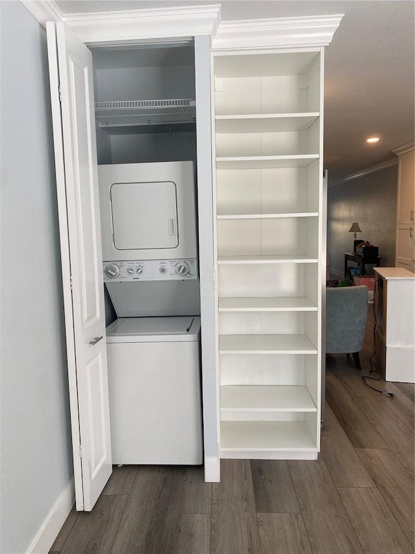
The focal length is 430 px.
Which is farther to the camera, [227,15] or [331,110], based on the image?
[331,110]

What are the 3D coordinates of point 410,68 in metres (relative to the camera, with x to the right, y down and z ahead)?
(1.35, -1.38, 2.89)

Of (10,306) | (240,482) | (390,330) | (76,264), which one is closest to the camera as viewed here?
(10,306)

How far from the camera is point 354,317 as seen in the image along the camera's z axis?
12.5 feet

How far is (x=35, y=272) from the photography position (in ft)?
6.07

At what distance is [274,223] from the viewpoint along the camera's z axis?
276cm

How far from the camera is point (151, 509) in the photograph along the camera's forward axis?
2.15m

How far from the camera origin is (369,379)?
3.82m

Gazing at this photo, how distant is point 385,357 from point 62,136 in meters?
3.14

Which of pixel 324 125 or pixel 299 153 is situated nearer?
pixel 299 153

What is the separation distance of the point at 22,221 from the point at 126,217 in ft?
2.75

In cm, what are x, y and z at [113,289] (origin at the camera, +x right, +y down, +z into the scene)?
(-60, 8, 279)

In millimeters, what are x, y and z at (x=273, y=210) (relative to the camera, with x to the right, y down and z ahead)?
(414, -420, 2734)

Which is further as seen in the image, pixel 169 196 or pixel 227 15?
pixel 169 196

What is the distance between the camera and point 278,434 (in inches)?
106

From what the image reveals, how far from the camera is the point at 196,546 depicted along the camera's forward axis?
1909mm

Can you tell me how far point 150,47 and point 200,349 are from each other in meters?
1.66

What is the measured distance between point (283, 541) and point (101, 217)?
6.20 ft

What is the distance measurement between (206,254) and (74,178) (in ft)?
2.45

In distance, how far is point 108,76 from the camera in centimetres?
289

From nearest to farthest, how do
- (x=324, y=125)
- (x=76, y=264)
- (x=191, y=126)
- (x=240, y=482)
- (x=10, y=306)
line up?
(x=10, y=306) → (x=76, y=264) → (x=240, y=482) → (x=191, y=126) → (x=324, y=125)

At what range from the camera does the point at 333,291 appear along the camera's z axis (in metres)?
3.75

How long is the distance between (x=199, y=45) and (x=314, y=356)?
70.7 inches
